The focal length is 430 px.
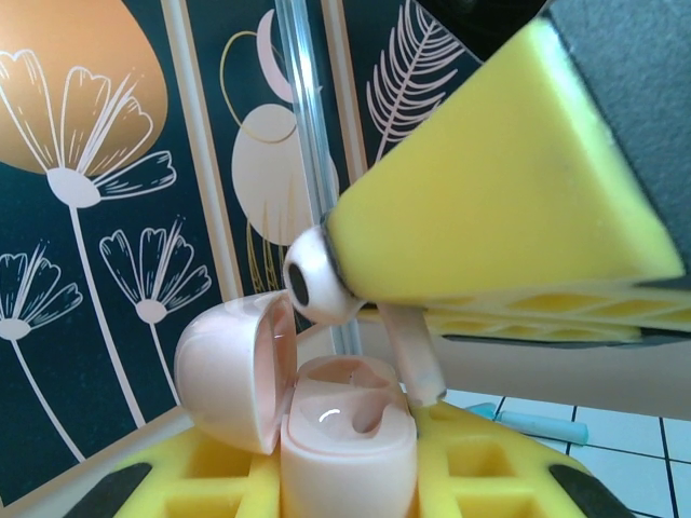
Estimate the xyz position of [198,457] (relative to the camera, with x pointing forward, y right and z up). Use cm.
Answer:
(6.7, -2.3, -3.1)

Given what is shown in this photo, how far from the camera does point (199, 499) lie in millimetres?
59

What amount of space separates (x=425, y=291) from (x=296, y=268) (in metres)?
0.019

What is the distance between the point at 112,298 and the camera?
19.88 inches

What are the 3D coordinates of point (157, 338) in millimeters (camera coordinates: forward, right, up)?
(551, -241, -100)

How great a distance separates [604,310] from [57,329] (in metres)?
0.526

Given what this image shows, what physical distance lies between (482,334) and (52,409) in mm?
509

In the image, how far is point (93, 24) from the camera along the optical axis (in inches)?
19.63

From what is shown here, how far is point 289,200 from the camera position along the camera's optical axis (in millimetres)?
785

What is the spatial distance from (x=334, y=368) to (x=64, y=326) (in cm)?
48.1

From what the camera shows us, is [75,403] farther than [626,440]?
No

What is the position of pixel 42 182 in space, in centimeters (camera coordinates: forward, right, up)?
(44.8, -31.9, 8.3)

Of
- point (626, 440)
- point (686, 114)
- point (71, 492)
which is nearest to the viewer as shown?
point (686, 114)

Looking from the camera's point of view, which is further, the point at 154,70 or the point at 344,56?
the point at 344,56

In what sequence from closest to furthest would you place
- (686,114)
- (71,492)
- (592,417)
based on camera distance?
1. (686,114)
2. (71,492)
3. (592,417)

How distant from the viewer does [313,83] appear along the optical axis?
0.796m

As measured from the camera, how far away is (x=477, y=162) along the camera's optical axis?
2.08 inches

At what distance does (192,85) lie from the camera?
0.613 metres

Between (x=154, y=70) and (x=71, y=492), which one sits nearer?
(x=71, y=492)

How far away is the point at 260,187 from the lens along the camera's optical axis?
2.376 feet

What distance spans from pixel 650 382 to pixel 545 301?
712 mm

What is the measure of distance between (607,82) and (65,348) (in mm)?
540

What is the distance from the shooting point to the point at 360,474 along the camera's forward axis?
0.188 feet
